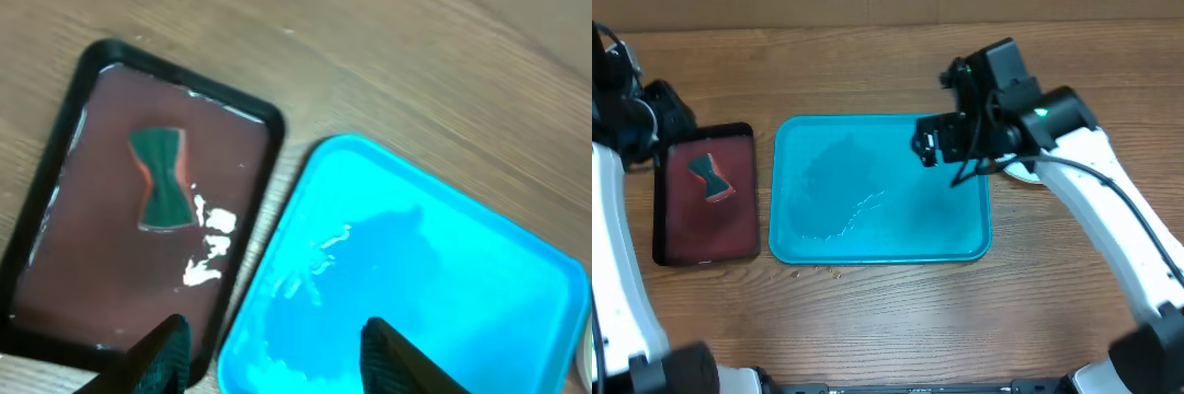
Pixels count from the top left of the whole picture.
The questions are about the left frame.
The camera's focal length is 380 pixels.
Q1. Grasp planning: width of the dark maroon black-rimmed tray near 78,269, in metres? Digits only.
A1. 0.198

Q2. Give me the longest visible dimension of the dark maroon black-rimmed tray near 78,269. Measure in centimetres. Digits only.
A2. 29.2

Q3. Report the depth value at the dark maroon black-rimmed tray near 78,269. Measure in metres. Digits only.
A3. 0.338

